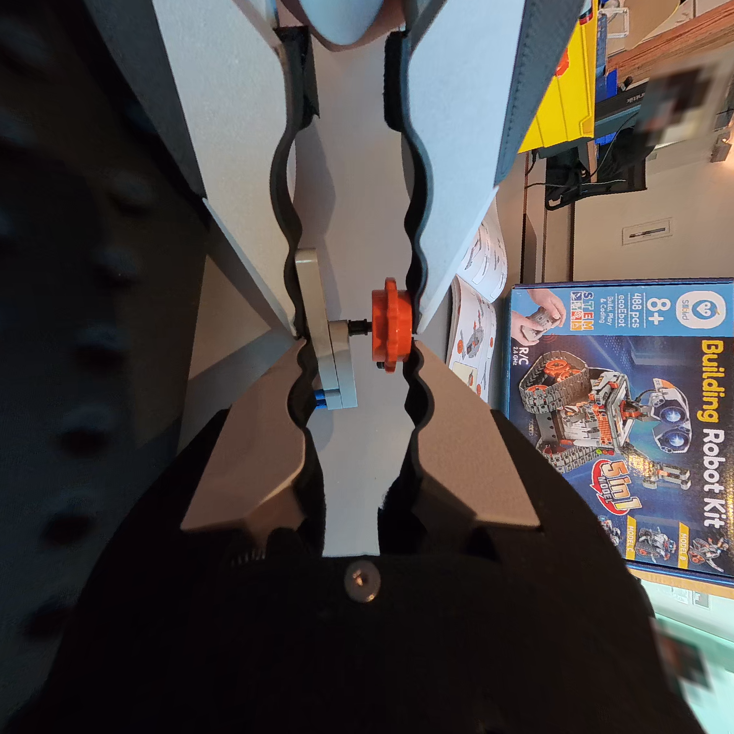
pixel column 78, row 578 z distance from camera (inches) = 3
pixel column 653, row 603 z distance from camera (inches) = 130
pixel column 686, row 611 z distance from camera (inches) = 125
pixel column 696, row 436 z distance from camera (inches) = 13
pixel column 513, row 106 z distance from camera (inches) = 3
